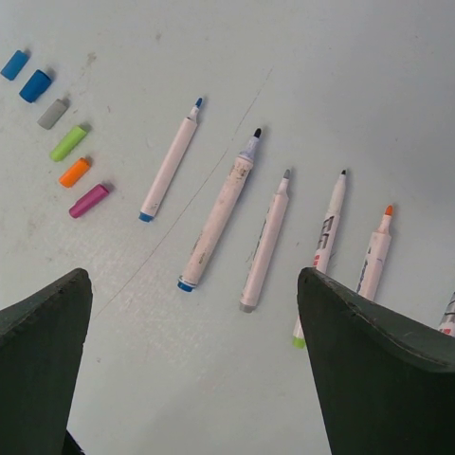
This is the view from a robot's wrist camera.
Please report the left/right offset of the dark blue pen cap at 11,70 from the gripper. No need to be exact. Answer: Best guess: 19 centimeters left.
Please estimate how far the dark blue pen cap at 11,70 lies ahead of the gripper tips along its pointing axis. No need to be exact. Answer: About 30 centimeters, forward only.
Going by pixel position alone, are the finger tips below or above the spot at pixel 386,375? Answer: In the 2D image, the finger tips are above the spot at pixel 386,375.
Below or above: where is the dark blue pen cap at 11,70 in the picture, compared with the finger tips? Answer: In the picture, the dark blue pen cap at 11,70 is above the finger tips.
